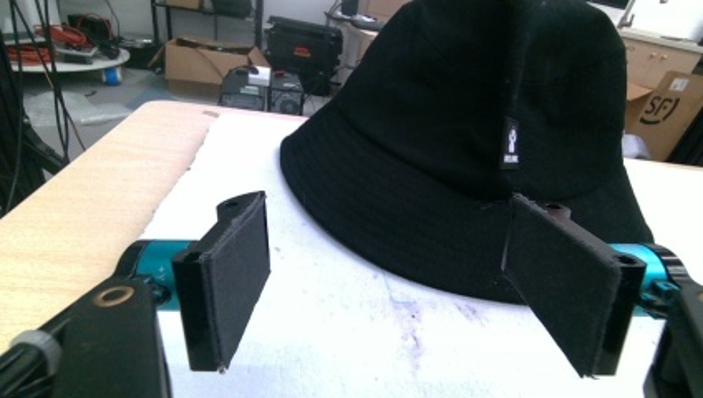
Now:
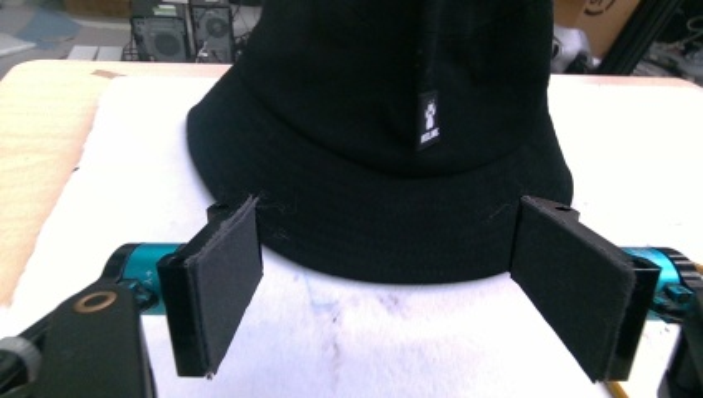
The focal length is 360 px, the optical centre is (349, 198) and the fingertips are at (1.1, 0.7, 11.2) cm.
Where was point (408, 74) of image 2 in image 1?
[492, 107]
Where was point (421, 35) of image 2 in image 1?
[508, 70]
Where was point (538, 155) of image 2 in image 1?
[614, 200]
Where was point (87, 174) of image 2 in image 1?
[196, 175]
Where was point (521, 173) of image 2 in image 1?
[598, 214]
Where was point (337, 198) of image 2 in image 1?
[419, 208]
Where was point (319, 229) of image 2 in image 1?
[400, 235]
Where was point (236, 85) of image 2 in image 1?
[331, 114]
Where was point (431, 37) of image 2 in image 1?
[518, 71]
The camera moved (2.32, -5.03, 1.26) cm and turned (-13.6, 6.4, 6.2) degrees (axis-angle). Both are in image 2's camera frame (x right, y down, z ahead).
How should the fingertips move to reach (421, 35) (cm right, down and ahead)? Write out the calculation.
Match in image 1: (508, 70)
Lens distortion: small
Corrected for the turn = (508, 70) rotated by (13.6, -6.4, -6.2) degrees = (458, -46)
Disparity in y = -46 − 35 = -81 px
Pixels from centre = -46 − 198 = -244 px
Depth = (focal length × move down − pixels from centre × move ahead) ÷ disparity = (360 × (-5.03) − (-244) × 1.26) ÷ (-81) = (-1810.8 − (-307.44)) ÷ (-81) = -1503.36 ÷ (-81) = 18.6 cm
Right of the camera = (x − centre x) × depth ÷ focal length = (421 − 349) × 18.6 ÷ 360 = 3.7 cm
Down from the camera = (y − centre y) × depth ÷ focal length = (35 − 198) × 18.6 ÷ 360 = -8.4 cm
Offset = (right, down, depth) − fingertips = (3.7, -8.4, 18.6) − (1.1, 0.7, 11.2) = (2.6, -9.1, 7.4) cm
Between the fingers? no
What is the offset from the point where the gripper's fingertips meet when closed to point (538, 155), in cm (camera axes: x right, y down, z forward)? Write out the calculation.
Match in image 1: (614, 200)
Lens distortion: small
Corrected for the turn = (614, 200) rotated by (13.6, -6.4, -6.2) degrees = (559, 90)
Disparity in y = 90 − 155 = -65 px
Pixels from centre = 90 − 198 = -108 px
Depth = (focal length × move down − pixels from centre × move ahead) ÷ disparity = (360 × (-5.03) − (-108) × 1.26) ÷ (-65) = (-1810.8 − (-136.08)) ÷ (-65) = -1674.72 ÷ (-65) = 25.8 cm
Right of the camera = (x − centre x) × depth ÷ focal length = (538 − 349) × 25.8 ÷ 360 = 13.5 cm
Down from the camera = (y − centre y) × depth ÷ focal length = (155 − 198) × 25.8 ÷ 360 = -3.1 cm
Offset = (right, down, depth) − fingertips = (13.5, -3.1, 25.8) − (1.1, 0.7, 11.2) = (12.4, -3.8, 14.6) cm
Between the fingers? no
